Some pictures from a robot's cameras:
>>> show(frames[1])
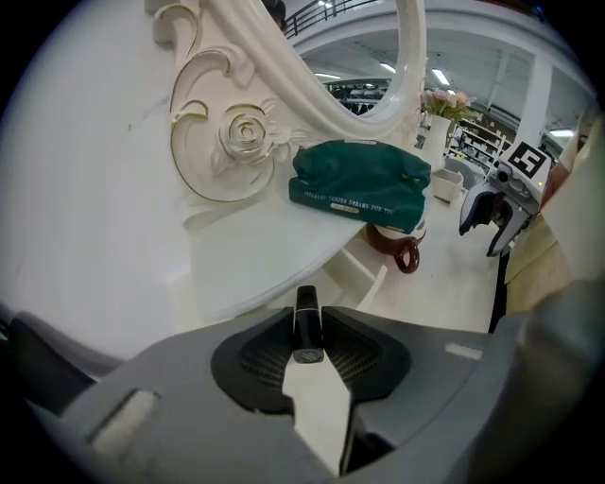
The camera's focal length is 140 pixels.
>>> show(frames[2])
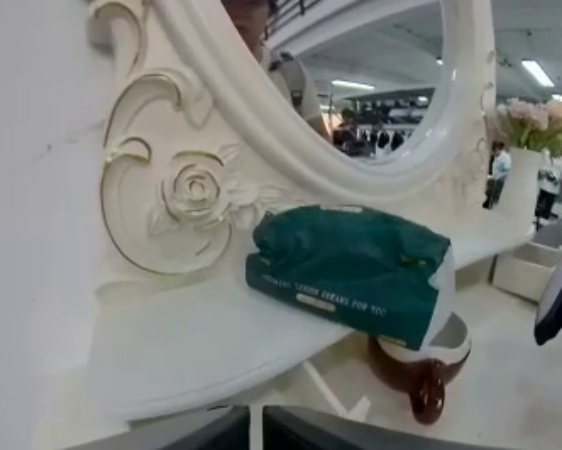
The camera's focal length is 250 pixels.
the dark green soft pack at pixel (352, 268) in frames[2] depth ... 17.4 centimetres
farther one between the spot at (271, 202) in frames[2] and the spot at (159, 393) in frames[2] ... the spot at (271, 202) in frames[2]
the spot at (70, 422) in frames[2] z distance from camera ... 15.9 centimetres
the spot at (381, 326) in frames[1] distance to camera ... 6.5 centimetres
